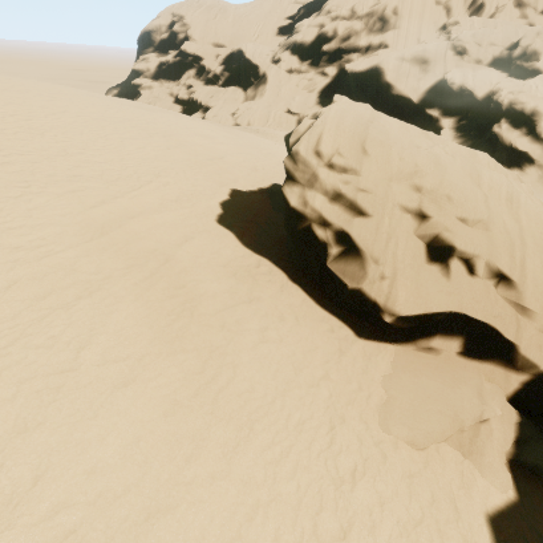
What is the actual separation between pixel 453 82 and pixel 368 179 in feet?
96.7

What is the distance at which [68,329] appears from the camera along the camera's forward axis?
705cm

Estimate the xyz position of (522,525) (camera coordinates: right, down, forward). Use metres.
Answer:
(3.88, 3.87, 6.55)

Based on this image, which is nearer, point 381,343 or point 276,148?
point 381,343

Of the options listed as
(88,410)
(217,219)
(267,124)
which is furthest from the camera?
(267,124)

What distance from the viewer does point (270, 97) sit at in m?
45.6

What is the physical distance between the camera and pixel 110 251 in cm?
921

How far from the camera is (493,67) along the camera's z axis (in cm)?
3345

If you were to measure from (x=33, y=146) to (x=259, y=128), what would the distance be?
28.8m

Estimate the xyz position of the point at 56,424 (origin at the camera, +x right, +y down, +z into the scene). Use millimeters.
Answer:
(-2640, 1863, 5789)

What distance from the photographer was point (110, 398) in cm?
630

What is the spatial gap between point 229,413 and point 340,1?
5104 centimetres

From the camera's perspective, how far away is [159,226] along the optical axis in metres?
10.9

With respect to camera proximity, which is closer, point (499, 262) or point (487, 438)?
point (487, 438)

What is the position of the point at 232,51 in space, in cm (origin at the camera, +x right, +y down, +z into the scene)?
(-483, -2828, 5270)

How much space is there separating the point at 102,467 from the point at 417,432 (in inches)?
188

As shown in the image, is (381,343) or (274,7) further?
(274,7)

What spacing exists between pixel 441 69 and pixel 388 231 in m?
33.5

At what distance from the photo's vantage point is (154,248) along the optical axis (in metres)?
9.92

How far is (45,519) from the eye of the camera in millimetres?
4936

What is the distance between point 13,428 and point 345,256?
661 cm

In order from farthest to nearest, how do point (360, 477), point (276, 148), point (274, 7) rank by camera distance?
1. point (274, 7)
2. point (276, 148)
3. point (360, 477)

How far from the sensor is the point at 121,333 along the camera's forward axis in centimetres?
734
